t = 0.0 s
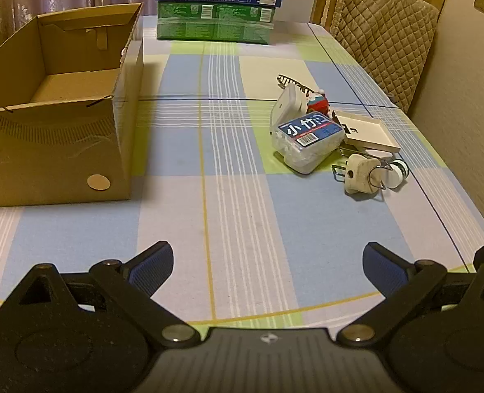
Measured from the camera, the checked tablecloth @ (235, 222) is 0.324 meters away.
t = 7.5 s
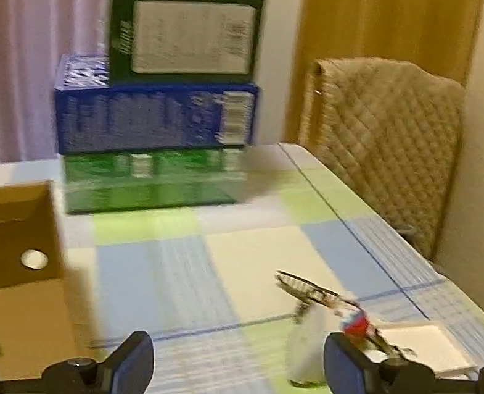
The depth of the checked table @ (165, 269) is 0.559 meters.
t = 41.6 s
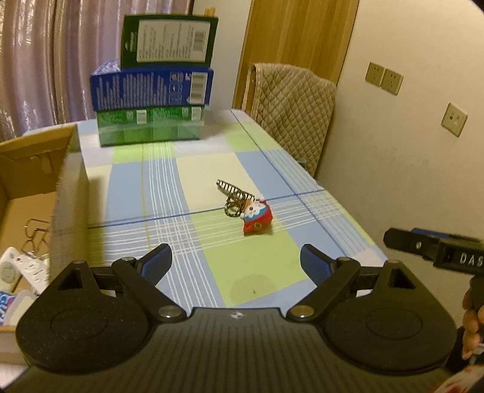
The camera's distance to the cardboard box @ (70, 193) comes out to 0.227 meters.
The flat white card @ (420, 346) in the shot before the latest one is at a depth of 0.450 meters.
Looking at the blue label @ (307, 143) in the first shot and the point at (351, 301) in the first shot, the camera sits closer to the point at (351, 301) in the first shot.
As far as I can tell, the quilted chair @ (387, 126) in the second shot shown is 0.947 meters from the camera.
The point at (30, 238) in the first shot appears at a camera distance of 0.272 meters.
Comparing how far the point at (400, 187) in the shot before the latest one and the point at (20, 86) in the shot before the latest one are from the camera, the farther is the point at (20, 86) in the shot before the latest one.
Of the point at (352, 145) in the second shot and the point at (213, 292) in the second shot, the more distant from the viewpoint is the point at (352, 145) in the second shot.
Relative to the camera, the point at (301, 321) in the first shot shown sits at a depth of 0.255 meters.
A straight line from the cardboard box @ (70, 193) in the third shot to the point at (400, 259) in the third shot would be 1.059 meters long.
